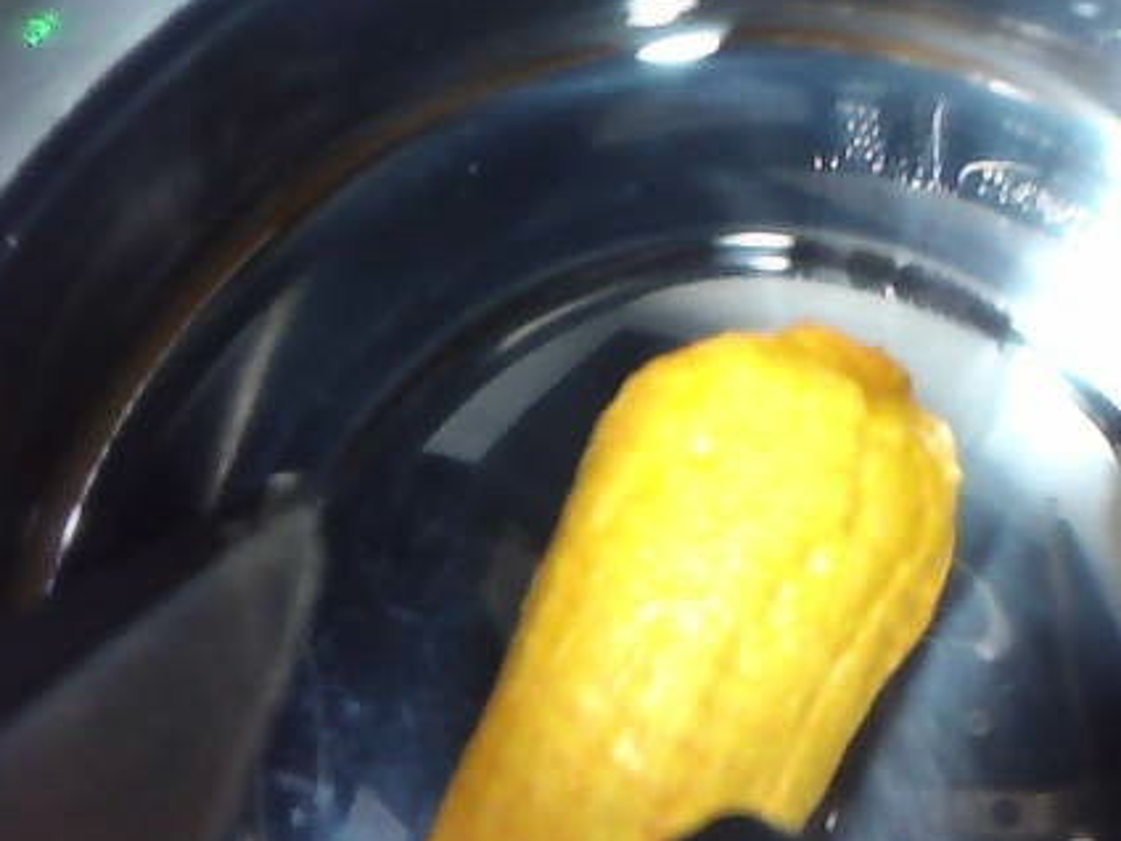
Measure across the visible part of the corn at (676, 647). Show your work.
Real size ≈ 3.6 cm
Edges: (531, 588), (864, 724)
Apparent size = √((864 - 531)² + (724 - 588)²) = 360 px
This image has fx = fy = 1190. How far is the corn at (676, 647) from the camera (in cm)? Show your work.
Distance = focal length × real size / apparent size = 1190 × 3.6 / 360 = 11.9 cm
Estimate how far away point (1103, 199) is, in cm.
14.4
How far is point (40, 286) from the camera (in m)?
0.129
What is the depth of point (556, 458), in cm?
16.4
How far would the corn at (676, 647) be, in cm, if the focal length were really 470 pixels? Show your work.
Distance = focal length × real size / apparent size = 470 × 3.6 / 360 = 4.7 cm
